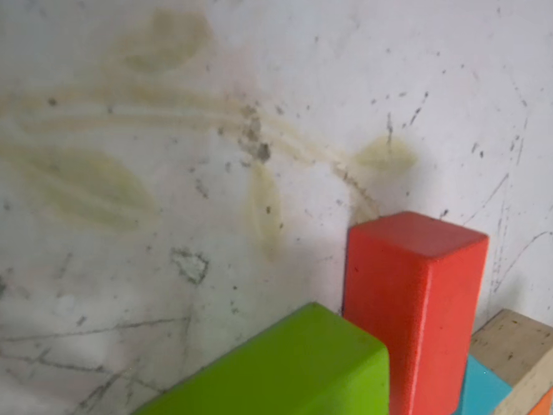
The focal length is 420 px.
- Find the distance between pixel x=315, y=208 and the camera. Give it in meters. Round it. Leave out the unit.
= 0.12
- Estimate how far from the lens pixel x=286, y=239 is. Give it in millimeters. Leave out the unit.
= 115
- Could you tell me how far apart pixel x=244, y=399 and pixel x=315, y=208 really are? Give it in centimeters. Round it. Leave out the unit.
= 5
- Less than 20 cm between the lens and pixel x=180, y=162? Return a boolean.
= true
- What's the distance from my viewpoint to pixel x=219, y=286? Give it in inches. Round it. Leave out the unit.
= 4
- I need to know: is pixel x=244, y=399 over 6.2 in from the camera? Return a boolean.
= false
